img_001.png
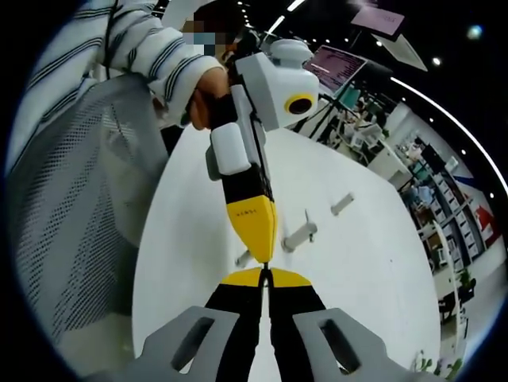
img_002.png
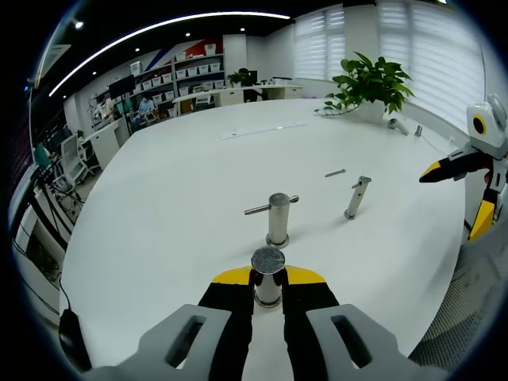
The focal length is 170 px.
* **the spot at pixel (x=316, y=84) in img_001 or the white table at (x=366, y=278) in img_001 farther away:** The white table at (x=366, y=278) in img_001
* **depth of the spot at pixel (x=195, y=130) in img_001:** 350 millimeters
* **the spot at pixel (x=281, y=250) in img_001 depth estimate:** 252 millimeters
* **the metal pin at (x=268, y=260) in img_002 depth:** 96 millimeters
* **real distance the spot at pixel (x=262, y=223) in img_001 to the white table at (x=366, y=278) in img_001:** 333 millimeters
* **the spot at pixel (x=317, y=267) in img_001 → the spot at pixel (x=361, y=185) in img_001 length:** 444 millimeters
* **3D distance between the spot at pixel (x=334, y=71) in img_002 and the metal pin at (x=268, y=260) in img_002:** 3424 millimeters
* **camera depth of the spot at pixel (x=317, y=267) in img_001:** 258 millimeters
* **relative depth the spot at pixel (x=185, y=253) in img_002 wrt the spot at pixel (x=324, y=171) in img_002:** -128 millimeters
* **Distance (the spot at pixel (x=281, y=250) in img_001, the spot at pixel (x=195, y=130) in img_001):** 314 millimeters
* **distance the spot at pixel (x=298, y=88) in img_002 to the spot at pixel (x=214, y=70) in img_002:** 2705 millimeters
